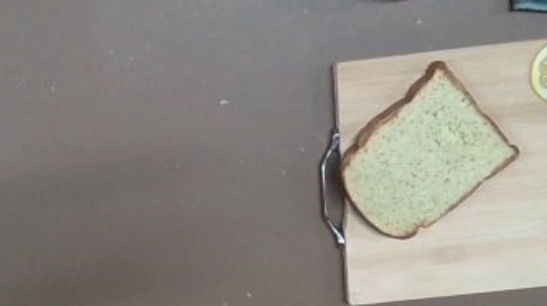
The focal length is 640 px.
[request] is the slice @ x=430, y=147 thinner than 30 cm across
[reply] Yes.
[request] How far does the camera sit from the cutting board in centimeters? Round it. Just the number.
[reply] 62
